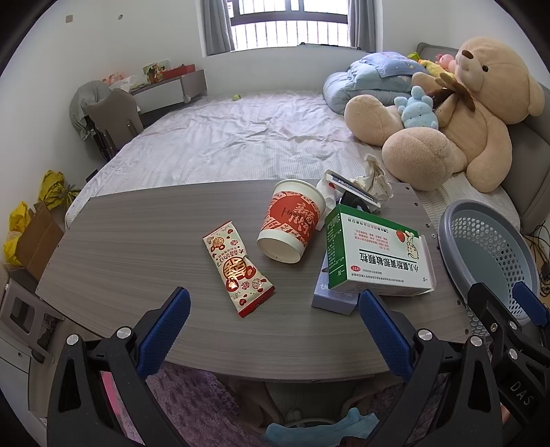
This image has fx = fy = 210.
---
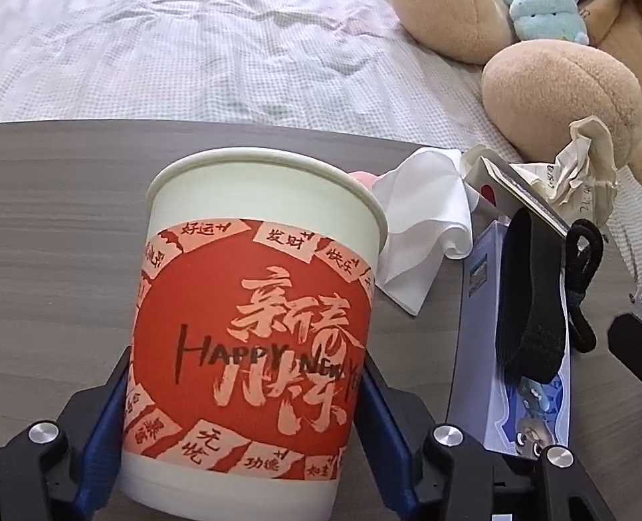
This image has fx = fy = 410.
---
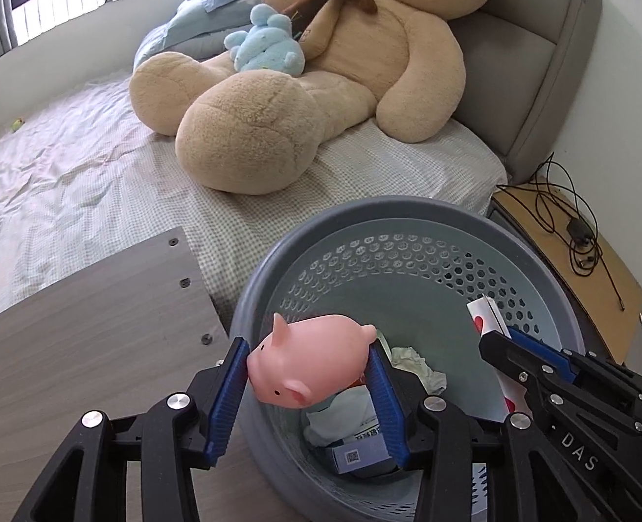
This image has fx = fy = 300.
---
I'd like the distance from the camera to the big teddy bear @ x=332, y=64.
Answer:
23.9 inches
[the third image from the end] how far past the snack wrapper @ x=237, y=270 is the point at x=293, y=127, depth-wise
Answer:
22.4 inches
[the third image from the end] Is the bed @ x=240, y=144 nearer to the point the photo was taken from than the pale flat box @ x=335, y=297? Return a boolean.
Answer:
False
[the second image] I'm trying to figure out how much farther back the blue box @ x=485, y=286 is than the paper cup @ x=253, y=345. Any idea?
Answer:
3.6 inches
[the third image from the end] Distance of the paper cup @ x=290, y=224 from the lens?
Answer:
8.8 inches
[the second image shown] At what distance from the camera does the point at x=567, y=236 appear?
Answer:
6.5 inches
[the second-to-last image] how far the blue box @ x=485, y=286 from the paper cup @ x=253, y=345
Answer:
4.9 inches
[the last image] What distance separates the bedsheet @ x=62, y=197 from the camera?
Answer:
16.2 inches
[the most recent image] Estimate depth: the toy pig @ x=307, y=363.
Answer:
3.9 inches
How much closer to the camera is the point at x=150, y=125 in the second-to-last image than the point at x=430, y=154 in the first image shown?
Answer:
6.4 inches
